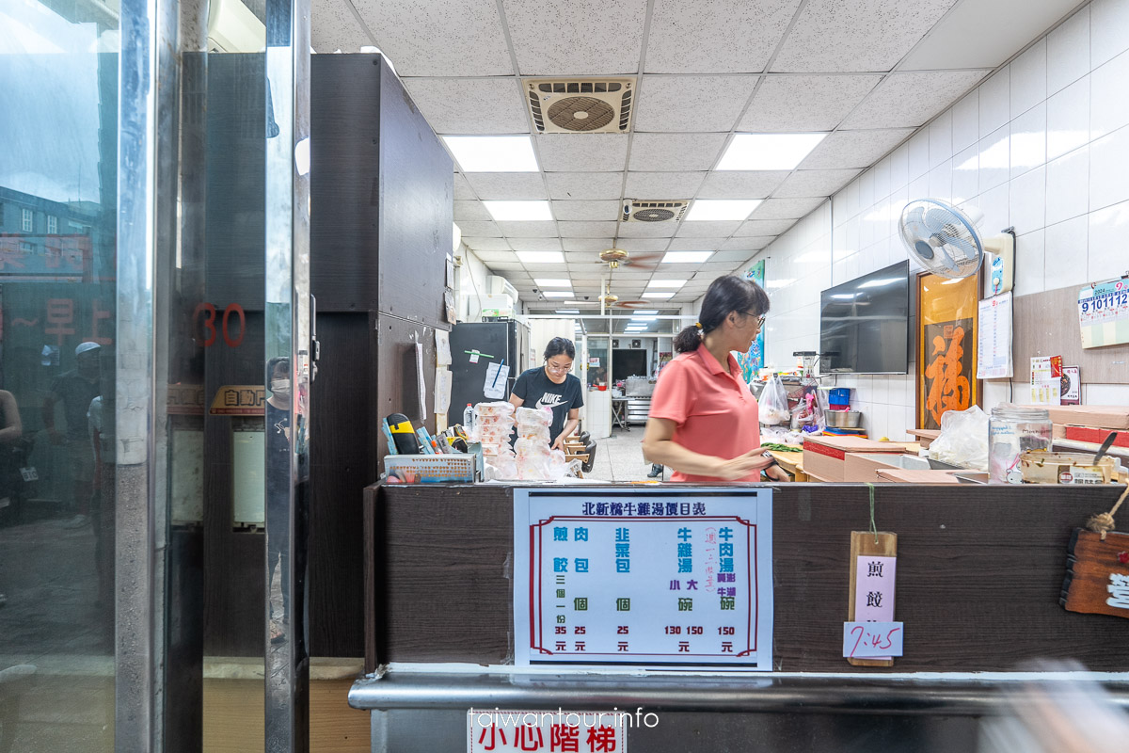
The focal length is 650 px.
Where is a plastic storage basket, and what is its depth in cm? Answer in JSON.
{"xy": [431, 466], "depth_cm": 150.1}
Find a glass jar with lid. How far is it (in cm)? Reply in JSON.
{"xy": [1015, 440], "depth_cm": 168.8}
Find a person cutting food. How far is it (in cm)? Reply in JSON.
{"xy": [712, 392], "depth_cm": 237.4}
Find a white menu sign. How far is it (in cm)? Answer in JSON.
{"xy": [643, 577], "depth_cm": 145.2}
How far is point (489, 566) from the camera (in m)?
1.459
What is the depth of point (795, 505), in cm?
143.5
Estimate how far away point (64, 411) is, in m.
1.408
